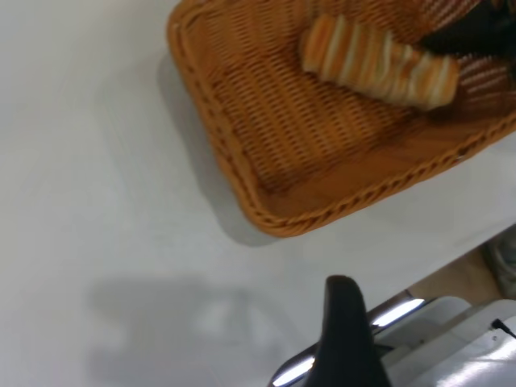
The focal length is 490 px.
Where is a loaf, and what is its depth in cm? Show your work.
Position in the image: (353, 56)
Endpoints: (302, 38), (455, 89)
Apparent size = sqrt((455 - 302)^2 + (89 - 38)^2) = 161 px
True size: about 14.8 cm
Depth = focal length * true size / apparent size = 490 * 14.8 / 161 = 45.0 cm
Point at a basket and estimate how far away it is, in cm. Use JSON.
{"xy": [310, 151], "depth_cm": 46.1}
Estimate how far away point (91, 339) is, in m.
0.409
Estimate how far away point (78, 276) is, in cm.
41.5
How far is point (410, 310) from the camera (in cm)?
112.8
